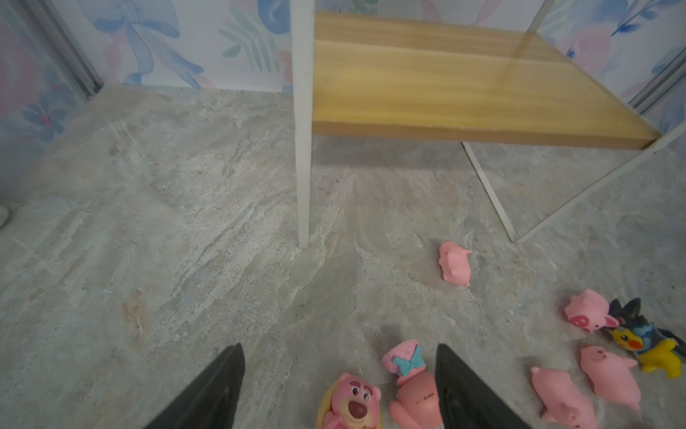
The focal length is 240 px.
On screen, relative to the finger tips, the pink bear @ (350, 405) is lower.
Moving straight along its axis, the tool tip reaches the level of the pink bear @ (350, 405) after 41 millimetres.
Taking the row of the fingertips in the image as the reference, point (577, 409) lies below it.
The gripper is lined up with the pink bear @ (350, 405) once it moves 9 millimetres to the right and 114 millimetres down.
